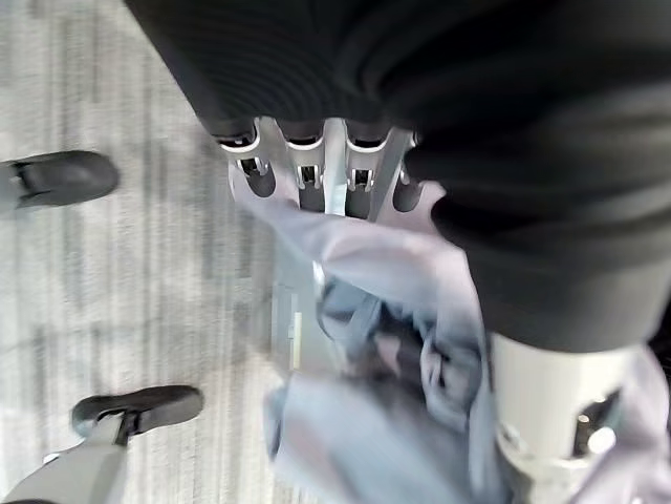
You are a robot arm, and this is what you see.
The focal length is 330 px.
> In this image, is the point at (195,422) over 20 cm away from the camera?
yes
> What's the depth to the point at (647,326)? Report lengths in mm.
Estimated at 61 mm.
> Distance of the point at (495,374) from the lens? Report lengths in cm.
I'd say 8.2 cm.
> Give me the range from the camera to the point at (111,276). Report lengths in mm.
I'd say 487 mm.
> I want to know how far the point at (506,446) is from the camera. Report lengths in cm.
Looks like 8.4 cm.
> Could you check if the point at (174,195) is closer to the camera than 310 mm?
no
